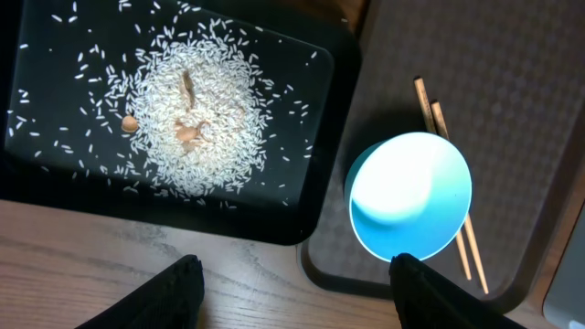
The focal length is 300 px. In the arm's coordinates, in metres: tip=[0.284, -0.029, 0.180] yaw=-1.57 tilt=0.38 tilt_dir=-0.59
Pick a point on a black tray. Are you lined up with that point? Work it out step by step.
Black tray: at (39, 71)
Spot straight below the gripper: (249, 171)
Error right in the picture ≈ -0.163 m
Error up in the picture ≈ 0.084 m
Picture right, in the arm's axes = (cos(yaw), sin(yaw)) = (cos(-1.57), sin(-1.57)) = (0.001, -1.000)
Picture up, in the arm's axes = (-sin(yaw), cos(yaw)) = (1.000, 0.001)
Move = error right · picture right + error up · picture up = -0.163 · (0.001, -1.000) + 0.084 · (1.000, 0.001) = (0.084, 0.163) m
Target = tip + move = (0.284, -0.029) + (0.084, 0.163) = (0.368, 0.134) m
Length of the move = √(0.084² + 0.163²) = 0.183 m
Lined up (within 0.02 m)? 0.183 ≥ 0.02, so no
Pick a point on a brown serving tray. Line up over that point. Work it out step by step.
Brown serving tray: at (494, 53)
Spot straight below the gripper: (249, 171)
Error right in the picture ≈ 0.255 m
Error up in the picture ≈ 0.120 m
Picture right, in the arm's axes = (cos(yaw), sin(yaw)) = (cos(-1.57), sin(-1.57)) = (0.001, -1.000)
Picture up, in the arm's axes = (-sin(yaw), cos(yaw)) = (1.000, 0.001)
Move = error right · picture right + error up · picture up = 0.255 · (0.001, -1.000) + 0.120 · (1.000, 0.001) = (0.120, -0.255) m
Target = tip + move = (0.284, -0.029) + (0.120, -0.255) = (0.404, -0.284) m
Length of the move = √(0.120² + (-0.255)²) = 0.282 m
Lined up to begin with (within 0.02 m)? 0.282 ≥ 0.02, so no
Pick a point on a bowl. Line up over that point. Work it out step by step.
Bowl: at (409, 176)
Spot straight below the gripper: (249, 171)
Error right in the picture ≈ 0.162 m
Error up in the picture ≈ -0.008 m
Picture right, in the arm's axes = (cos(yaw), sin(yaw)) = (cos(-1.57), sin(-1.57)) = (0.001, -1.000)
Picture up, in the arm's axes = (-sin(yaw), cos(yaw)) = (1.000, 0.001)
Move = error right · picture right + error up · picture up = 0.162 · (0.001, -1.000) + (-0.008) · (1.000, 0.001) = (-0.008, -0.162) m
Target = tip + move = (0.284, -0.029) + (-0.008, -0.162) = (0.276, -0.191) m
Length of the move = √((-0.008)² + (-0.162)²) = 0.162 m
Lined up to begin with (within 0.02 m)? 0.162 ≥ 0.02, so no
